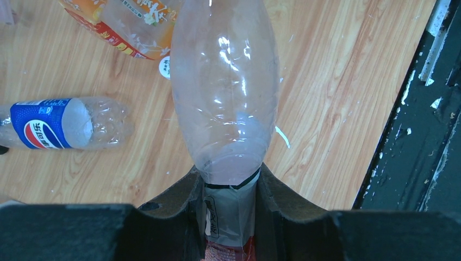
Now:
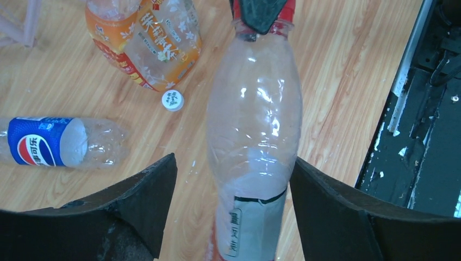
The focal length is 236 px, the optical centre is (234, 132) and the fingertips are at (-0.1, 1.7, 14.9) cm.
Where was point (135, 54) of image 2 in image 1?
[117, 21]
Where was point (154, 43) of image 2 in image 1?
[137, 4]
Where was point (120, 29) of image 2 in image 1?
out of view
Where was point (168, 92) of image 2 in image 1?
[165, 59]
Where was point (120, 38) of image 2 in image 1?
[91, 5]
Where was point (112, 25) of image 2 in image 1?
out of view
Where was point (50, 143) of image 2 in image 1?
[52, 127]
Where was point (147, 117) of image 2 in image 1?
[146, 89]
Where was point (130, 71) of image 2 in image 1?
[115, 42]
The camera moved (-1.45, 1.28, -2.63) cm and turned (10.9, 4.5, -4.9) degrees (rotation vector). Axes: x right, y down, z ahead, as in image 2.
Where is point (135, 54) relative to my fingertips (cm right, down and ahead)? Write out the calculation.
In image 1: (117, 21)
Lens distortion: small
Without the rotation = (117, 21) rotated by (-10.9, -4.5, 4.9) degrees = (110, 59)
Shift in x = 110 − 135 = -25 px
Pixels from centre = 110 − 234 = -124 px
Depth = (focal length × move right − pixels from centre × move ahead) ÷ shift = (236 × (-1.45) − (-124) × (-2.63)) ÷ (-25) = (-342.2 − 326.12) ÷ (-25) = -668.32 ÷ (-25) = 26.7 cm
Right of the camera = (x − centre x) × depth ÷ focal length = (135 − 234) × 26.7 ÷ 236 = -11.2 cm
Down from the camera = (y − centre y) × depth ÷ focal length = (54 − 132) × 26.7 ÷ 236 = -8.8 cm
From the fingertips = (right, down, depth) − fingertips = (-11.2, -8.8, 26.7) − (-0.1, 1.7, 14.9) = (-11.1, -10.5, 11.8) cm
Between the fingers? no
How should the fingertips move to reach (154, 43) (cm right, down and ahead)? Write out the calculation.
In image 1: (137, 4)
Lens distortion: small
Without the rotation = (137, 4) rotated by (-10.9, -4.5, 4.9) degrees = (133, 46)
Shift in x = 133 − 154 = -21 px
Pixels from centre = 133 − 234 = -101 px
Depth = (focal length × move right − pixels from centre × move ahead) ÷ shift = (236 × (-1.45) − (-101) × (-2.63)) ÷ (-21) = (-342.2 − 265.63) ÷ (-21) = -607.83 ÷ (-21) = 28.9 cm
Right of the camera ≈ -9.9 cm
Down from the camera ≈ -11.1 cm
From the fingertips = (right, down, depth) − fingertips = (-9.9, -11.1, 28.9) − (-0.1, 1.7, 14.9) = (-9.8, -12.8, 14.0) cm
Between the fingers? no
